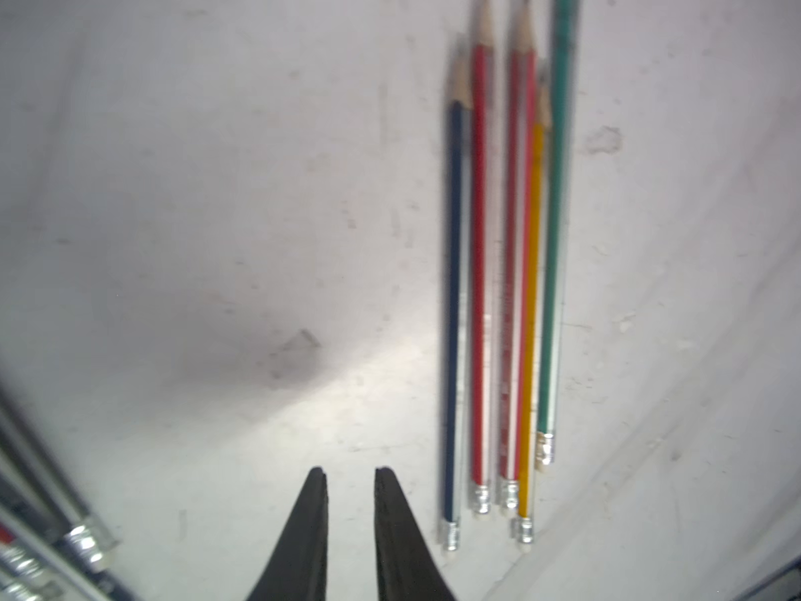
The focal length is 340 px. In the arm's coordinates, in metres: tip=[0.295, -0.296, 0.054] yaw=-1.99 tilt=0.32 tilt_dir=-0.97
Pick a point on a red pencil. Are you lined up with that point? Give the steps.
Red pencil: at (485, 30)
Where the gripper would land: (356, 487)
Offset right in the image: about 0.047 m
Offset up in the image: about 0.124 m
Image right, in the arm's axes = (cos(yaw), sin(yaw)) = (cos(-1.99), sin(-1.99)) = (-0.407, -0.913)
Image up, in the arm's axes = (-sin(yaw), cos(yaw)) = (0.913, -0.407)
Move = offset right * image right + offset up * image up = 0.047 * (-0.407, -0.913) + 0.124 * (0.913, -0.407) = (0.094, -0.093) m
New position = tip + move = (0.295, -0.296) + (0.094, -0.093) = (0.389, -0.389) m
Length of the move = sqrt(0.094^2 + (-0.093)^2) = 0.132 m
Lined up (within 0.02 m)? 0.132 >= 0.02, so no
